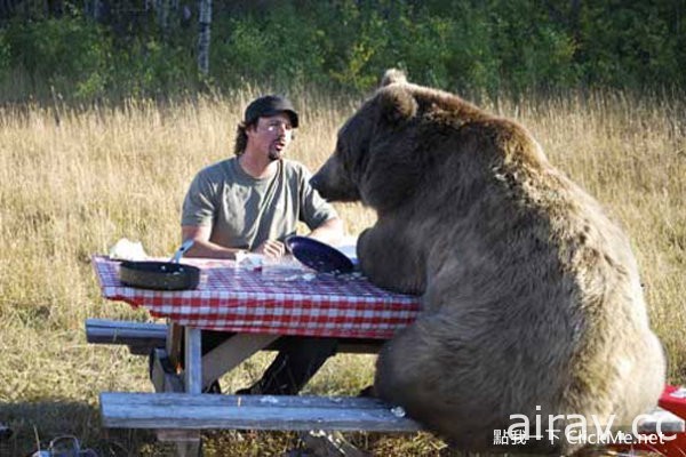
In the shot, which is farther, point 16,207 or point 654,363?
point 16,207

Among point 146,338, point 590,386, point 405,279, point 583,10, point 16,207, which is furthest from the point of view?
point 583,10

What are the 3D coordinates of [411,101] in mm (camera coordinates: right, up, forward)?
(283, 529, 4984)

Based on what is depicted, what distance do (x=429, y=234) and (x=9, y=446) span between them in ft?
6.82

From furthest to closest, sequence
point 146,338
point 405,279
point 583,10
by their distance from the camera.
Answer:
point 583,10
point 146,338
point 405,279

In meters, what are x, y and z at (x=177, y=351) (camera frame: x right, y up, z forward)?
(-0.71, -0.52, 5.12)

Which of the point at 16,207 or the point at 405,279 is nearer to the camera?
the point at 405,279

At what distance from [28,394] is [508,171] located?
2714mm

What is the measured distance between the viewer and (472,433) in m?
4.16

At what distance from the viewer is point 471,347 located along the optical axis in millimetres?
4141

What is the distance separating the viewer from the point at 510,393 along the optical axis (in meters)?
4.08

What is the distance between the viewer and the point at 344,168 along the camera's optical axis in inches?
208

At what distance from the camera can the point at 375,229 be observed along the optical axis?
497cm

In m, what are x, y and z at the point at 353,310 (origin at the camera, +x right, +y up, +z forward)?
(0.04, -0.31, 4.54)

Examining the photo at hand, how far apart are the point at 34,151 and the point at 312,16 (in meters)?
10.8

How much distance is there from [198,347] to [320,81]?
12867 mm

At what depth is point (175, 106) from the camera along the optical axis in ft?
43.9

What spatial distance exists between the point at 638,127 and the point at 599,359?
27.9 feet

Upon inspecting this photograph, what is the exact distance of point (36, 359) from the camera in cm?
627

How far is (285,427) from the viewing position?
4.10 m

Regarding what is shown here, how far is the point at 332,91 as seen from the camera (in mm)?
16281

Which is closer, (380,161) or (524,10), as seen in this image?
(380,161)

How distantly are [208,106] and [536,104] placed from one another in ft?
12.4
